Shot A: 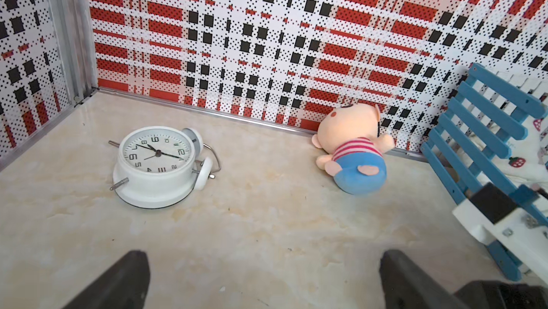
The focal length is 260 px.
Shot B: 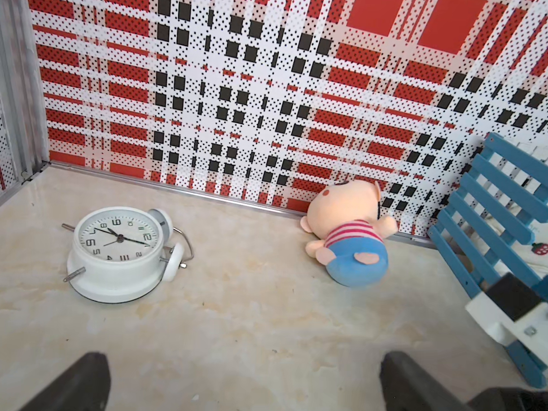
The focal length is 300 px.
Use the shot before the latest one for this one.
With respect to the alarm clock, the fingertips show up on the right side of the frame.
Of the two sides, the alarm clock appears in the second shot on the left.
